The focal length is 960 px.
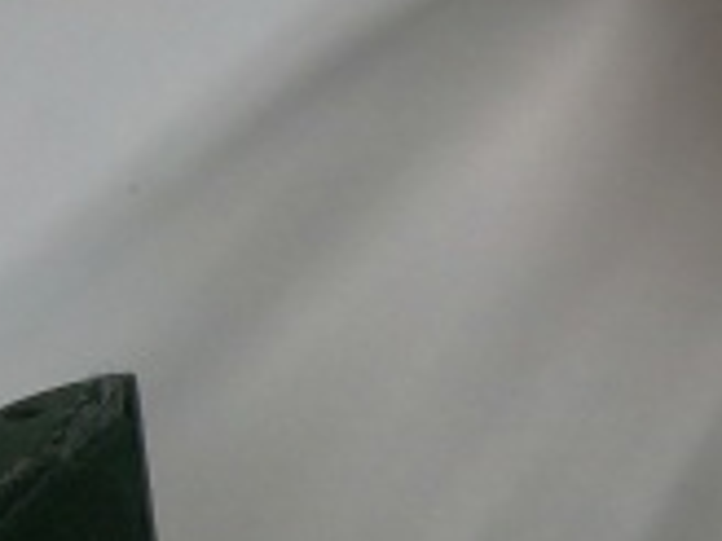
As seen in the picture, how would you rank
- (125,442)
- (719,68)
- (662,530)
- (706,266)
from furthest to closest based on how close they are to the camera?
(719,68)
(706,266)
(662,530)
(125,442)

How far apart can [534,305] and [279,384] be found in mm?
48

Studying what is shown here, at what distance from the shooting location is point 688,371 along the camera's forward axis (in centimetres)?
16.4

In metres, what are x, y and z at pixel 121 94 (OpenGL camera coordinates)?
(-0.047, 0.035, -0.206)

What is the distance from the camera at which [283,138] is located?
19.8 centimetres

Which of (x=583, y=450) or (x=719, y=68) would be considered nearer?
(x=583, y=450)

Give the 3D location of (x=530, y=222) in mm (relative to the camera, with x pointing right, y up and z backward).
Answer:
(33, 9, -183)

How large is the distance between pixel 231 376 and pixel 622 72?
0.10 meters

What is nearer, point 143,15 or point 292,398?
point 292,398

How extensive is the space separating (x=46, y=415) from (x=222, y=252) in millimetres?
101

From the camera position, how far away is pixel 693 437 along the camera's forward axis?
0.515ft

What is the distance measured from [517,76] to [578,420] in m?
0.08

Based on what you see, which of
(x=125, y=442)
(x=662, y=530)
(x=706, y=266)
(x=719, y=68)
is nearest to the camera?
(x=125, y=442)

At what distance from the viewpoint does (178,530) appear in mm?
156

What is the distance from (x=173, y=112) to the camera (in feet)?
0.67

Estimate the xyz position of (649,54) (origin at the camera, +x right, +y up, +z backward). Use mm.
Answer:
(63, 47, -205)

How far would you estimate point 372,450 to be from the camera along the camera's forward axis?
0.527ft

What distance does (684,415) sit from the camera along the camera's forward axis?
0.16 m

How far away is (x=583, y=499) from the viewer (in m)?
0.15

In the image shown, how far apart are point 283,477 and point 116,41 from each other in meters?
0.10

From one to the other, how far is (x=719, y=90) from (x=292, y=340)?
105 mm

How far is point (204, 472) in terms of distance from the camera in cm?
16.1

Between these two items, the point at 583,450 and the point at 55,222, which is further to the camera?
the point at 55,222
